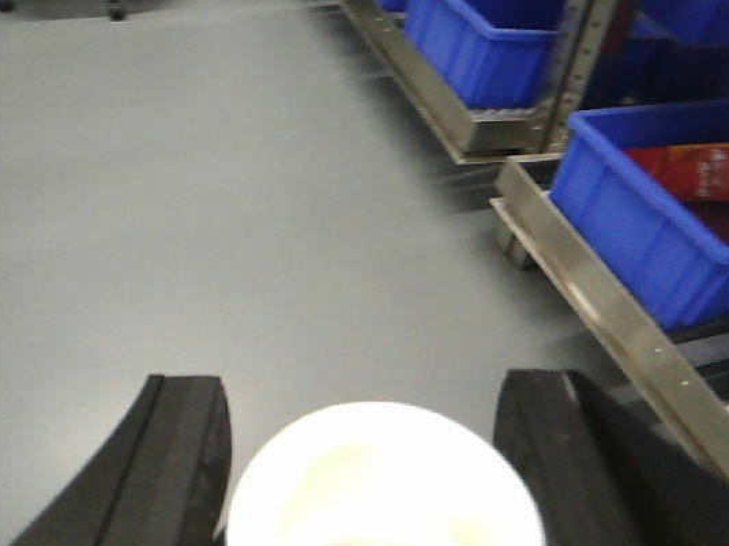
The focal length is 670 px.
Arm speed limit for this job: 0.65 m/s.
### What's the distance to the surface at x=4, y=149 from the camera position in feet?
Somewhere near 5.7 ft.

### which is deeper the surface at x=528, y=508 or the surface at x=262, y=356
The surface at x=262, y=356 lies farther out.

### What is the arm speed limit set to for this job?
The arm speed limit is 0.65 m/s.

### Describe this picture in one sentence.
A gripper camera looks out over a smooth grey floor, with blue bins on metal shelving to the right and a bright white rounded object between the dark fingers at the bottom.

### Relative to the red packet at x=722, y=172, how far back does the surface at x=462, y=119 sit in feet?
Close to 1.1 ft.

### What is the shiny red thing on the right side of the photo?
A red packet

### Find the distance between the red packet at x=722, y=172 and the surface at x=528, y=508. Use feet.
Approximately 4.1 ft.

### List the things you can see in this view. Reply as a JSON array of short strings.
["grey floor", "blue plastic bins", "metal shelving", "red packet", "black gripper fingers", "round white object"]

